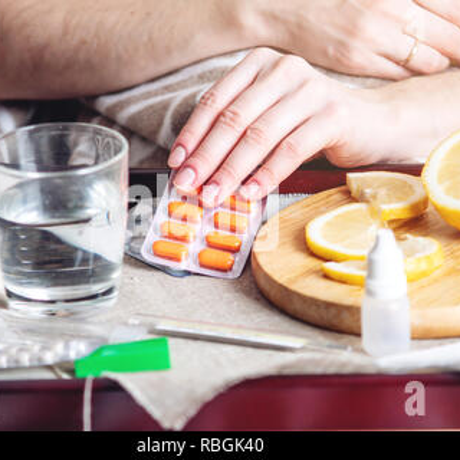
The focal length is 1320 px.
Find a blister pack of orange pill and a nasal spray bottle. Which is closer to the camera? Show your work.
Blister pack of orange pill: at (201, 233), depth ≈ 73.2 cm
Nasal spray bottle: at (385, 299), depth ≈ 61.2 cm
Comparison: 61.2 < 73.2
Closer: nasal spray bottle
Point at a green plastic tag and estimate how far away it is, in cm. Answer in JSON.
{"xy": [125, 358], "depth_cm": 60.7}
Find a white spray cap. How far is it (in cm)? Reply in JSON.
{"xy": [385, 268], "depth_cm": 60.7}
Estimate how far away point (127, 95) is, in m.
0.885
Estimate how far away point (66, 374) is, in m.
0.613
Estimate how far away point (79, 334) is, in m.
0.642
